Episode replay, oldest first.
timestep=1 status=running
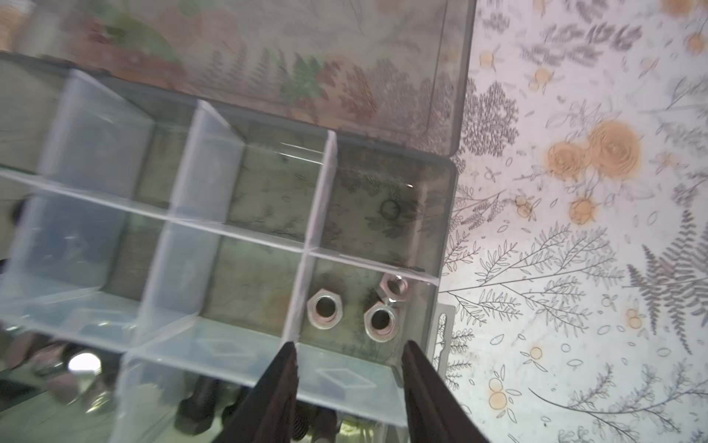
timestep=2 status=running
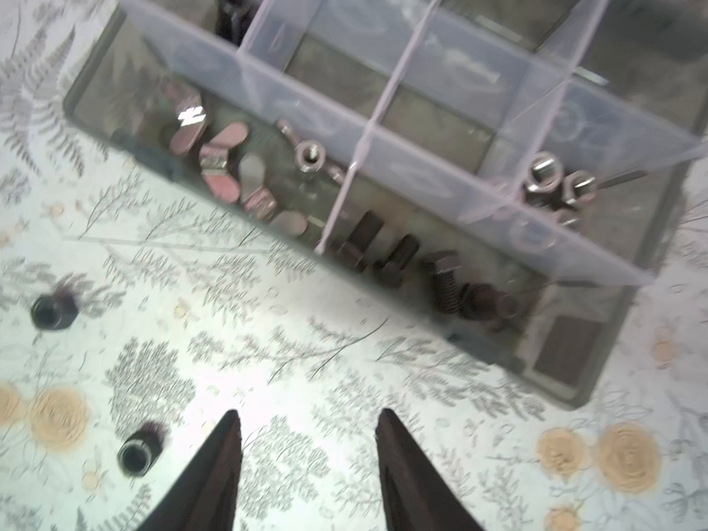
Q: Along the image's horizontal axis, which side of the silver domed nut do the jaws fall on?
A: Left.
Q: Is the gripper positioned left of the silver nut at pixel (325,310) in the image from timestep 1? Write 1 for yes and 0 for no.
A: 0
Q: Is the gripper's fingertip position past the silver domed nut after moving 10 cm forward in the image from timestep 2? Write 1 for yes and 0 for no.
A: 0
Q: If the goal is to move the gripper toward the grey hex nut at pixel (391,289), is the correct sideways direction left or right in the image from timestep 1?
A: Right.
